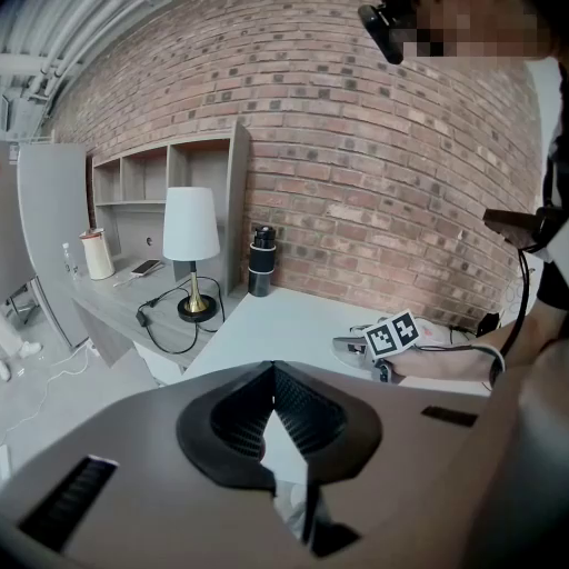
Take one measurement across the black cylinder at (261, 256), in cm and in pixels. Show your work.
Real size ≈ 25.2 cm
Edge pixels: (259, 296), (264, 226)
Size in pixels = sqrt((264 - 259)^2 + (296 - 226)^2) = 70 px
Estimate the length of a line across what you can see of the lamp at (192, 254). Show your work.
Real size ≈ 13.7 cm
Edge pixels: (163, 254), (217, 254)
Size in pixels = 217 - 163 = 54 px
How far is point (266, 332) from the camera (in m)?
0.47
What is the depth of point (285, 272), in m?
0.69
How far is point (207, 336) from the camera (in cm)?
44.7
